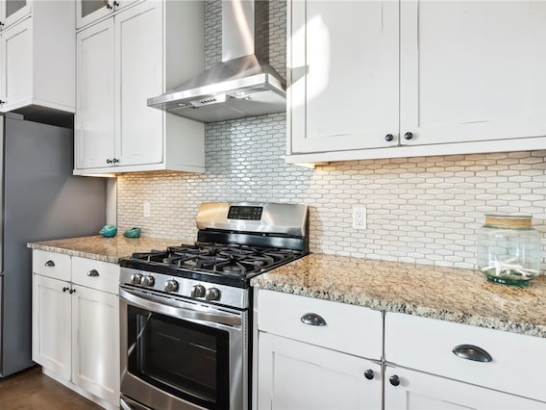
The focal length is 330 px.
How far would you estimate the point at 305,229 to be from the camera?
190 centimetres

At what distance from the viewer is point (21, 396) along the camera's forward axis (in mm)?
2038

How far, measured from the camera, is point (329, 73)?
1.53 meters

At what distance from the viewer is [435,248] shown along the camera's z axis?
1.61 meters

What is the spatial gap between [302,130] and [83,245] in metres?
1.68

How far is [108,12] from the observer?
2.28 m

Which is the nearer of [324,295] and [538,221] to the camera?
[324,295]

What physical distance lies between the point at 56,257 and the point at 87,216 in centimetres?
66

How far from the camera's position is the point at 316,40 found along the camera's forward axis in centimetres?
157

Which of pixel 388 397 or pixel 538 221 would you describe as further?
pixel 538 221

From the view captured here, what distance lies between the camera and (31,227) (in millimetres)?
2307

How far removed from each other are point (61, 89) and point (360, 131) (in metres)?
2.29

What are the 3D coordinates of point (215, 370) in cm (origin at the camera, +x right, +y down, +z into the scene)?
(-25, 72, 141)

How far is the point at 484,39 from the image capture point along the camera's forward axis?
4.06 feet

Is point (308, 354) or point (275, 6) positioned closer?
point (308, 354)

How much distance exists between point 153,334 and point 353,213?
1231 mm

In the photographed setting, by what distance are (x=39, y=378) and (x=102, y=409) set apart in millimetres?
681

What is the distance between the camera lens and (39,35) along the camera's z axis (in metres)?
2.30

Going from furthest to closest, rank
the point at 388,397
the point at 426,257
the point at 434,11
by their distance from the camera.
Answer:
1. the point at 426,257
2. the point at 434,11
3. the point at 388,397

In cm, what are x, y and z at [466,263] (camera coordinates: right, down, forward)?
(90, 27, 154)

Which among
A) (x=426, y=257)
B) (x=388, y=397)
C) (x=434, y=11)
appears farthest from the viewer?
(x=426, y=257)

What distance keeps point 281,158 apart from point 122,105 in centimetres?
119

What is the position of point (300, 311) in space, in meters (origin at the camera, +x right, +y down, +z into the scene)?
(0.10, 0.40, 1.23)
